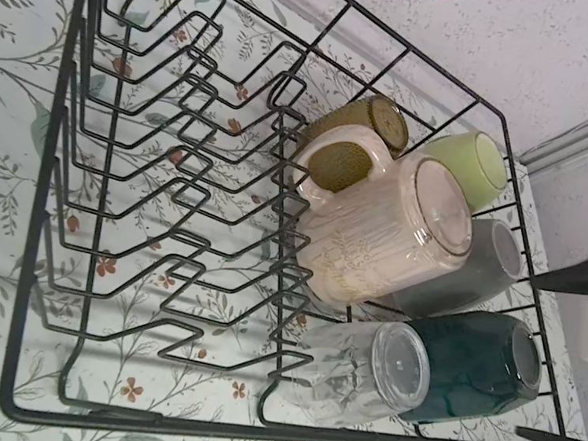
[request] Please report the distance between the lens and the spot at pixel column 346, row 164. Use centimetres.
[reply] 40.9 cm
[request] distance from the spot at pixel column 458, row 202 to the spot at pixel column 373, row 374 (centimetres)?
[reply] 13.7 cm
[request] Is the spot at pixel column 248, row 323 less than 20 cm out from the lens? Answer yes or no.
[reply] no
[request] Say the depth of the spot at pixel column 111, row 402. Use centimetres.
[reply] 32.4 cm
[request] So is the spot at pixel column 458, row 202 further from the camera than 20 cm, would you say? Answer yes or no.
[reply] yes
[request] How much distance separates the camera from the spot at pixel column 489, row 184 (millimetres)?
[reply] 482 mm
